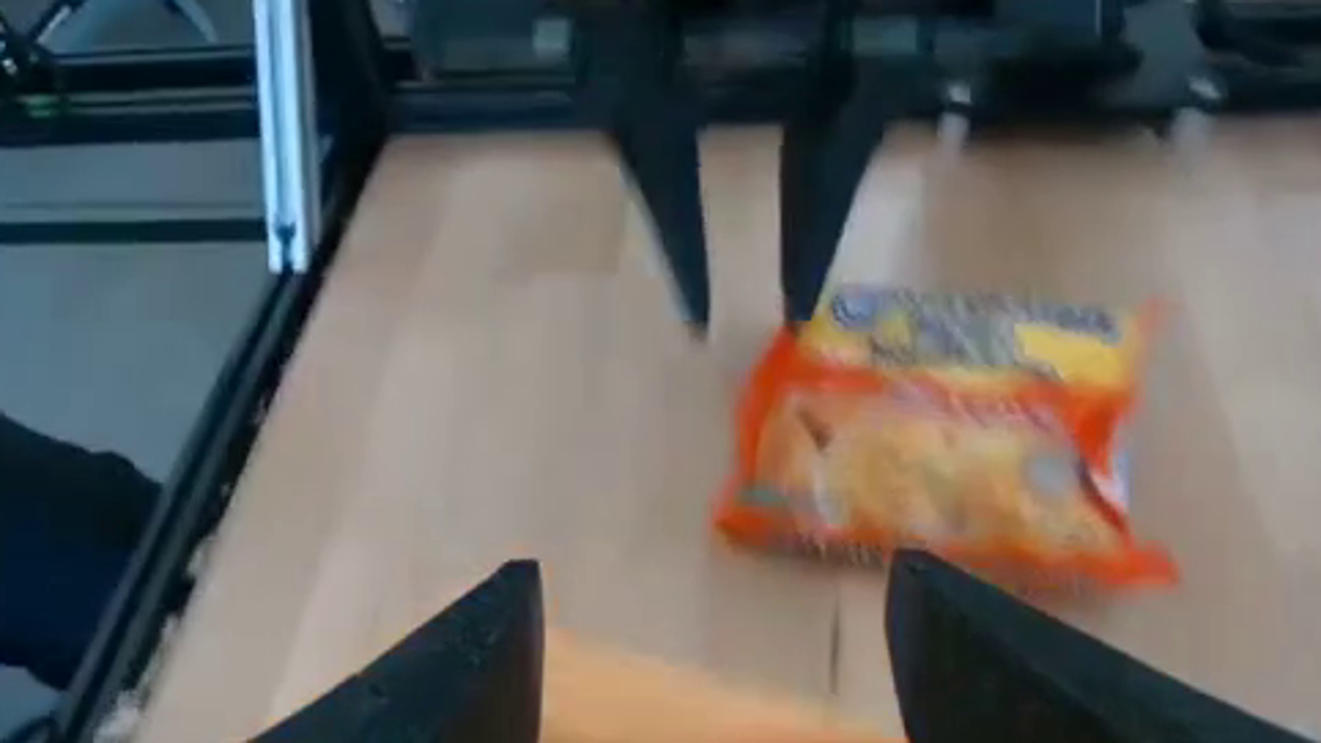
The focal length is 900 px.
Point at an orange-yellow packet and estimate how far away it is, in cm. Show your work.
Location: (889, 459)
Edges: (738, 434), (1122, 499)
Size in the image = √((1122 - 738)² + (499 - 434)²) = 389 px
Physical size ≈ 12.8 cm
Depth = focal length · physical size / size in the image = 900 · 12.8 / 389 = 29.6 cm
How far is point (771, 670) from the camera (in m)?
0.29
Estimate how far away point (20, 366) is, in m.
1.62
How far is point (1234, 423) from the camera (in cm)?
32.5
